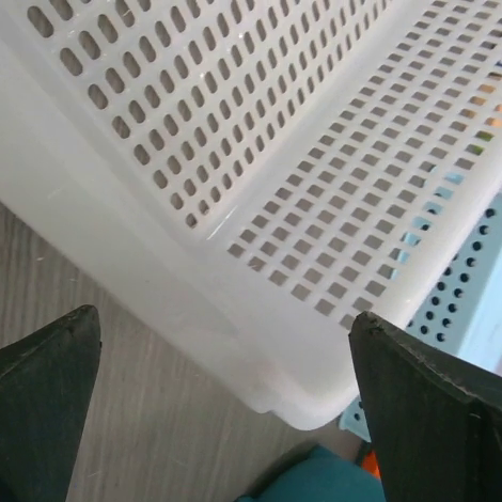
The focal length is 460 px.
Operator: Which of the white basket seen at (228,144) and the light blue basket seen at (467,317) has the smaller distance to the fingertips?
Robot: white basket
